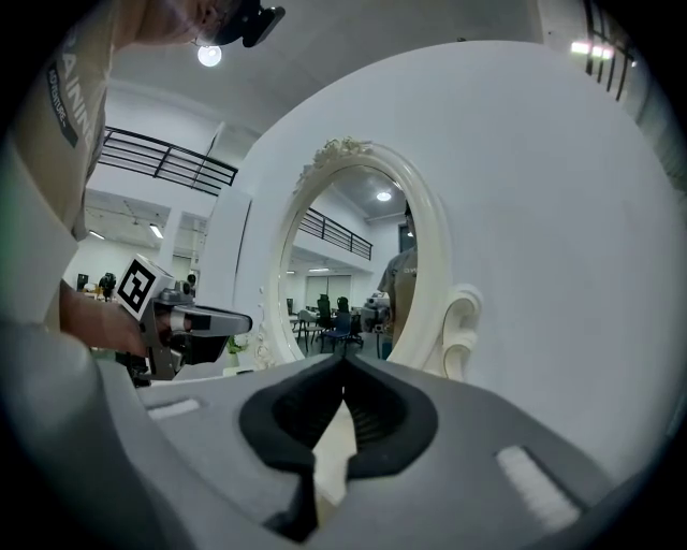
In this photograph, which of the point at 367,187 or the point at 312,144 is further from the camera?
the point at 312,144

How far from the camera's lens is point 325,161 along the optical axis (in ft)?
1.415

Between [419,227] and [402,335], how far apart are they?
0.583 feet

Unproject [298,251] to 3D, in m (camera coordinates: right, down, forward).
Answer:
(-0.161, -0.075, 0.548)

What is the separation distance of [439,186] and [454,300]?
0.202 metres

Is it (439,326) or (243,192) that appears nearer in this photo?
(439,326)

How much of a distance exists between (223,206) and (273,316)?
41.63 inches

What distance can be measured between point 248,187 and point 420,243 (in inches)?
71.79

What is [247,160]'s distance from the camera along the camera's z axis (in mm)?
2192

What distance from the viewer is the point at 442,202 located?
0.239m

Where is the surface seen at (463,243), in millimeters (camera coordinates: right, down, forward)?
(183, -47, 217)

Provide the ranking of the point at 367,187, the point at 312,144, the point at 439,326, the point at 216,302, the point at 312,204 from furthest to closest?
the point at 216,302, the point at 312,144, the point at 312,204, the point at 367,187, the point at 439,326

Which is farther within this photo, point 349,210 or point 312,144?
point 312,144

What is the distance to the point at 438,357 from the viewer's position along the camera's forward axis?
0.202m

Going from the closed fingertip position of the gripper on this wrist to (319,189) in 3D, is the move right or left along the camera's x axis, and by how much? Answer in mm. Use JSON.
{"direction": "left", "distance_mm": 79}

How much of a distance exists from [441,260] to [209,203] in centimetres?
387.0

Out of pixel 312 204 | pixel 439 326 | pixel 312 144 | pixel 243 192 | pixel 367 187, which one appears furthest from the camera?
pixel 243 192

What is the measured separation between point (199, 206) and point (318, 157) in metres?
3.486

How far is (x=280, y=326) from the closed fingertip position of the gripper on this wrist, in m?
0.449

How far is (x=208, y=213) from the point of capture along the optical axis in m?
2.479

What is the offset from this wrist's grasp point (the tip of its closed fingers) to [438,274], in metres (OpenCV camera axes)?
(0.143, -0.052, 0.110)

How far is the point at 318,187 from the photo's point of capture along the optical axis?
19.60 inches

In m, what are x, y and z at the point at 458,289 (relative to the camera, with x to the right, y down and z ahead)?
(0.154, 0.022, 0.194)

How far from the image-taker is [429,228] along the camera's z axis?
234 mm

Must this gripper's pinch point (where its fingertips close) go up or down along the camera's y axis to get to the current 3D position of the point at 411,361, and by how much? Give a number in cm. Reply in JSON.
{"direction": "down", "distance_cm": 7.9}

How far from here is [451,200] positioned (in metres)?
0.236

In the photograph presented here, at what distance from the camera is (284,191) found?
2.409 feet
